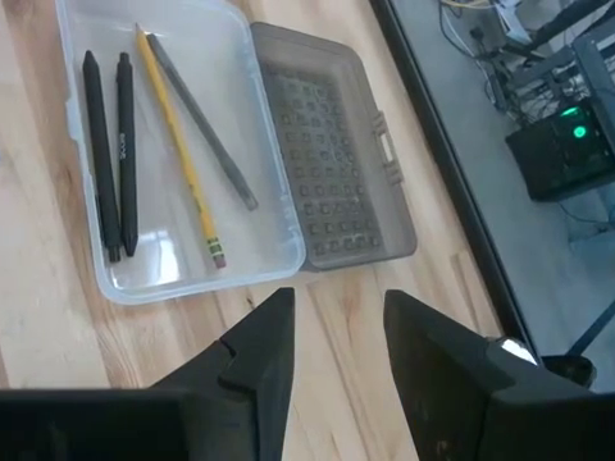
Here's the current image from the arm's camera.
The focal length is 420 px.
i need the depth for the yellow pencil located at [180, 146]
Answer in m. Just the number. -> 0.291
Give me the depth of the grey pencil located at [208, 131]. Answer in m. Just the number. -> 0.308
Give me the depth of the spot at pixel [16, 273]. Answer in m. Just the number. -> 0.220
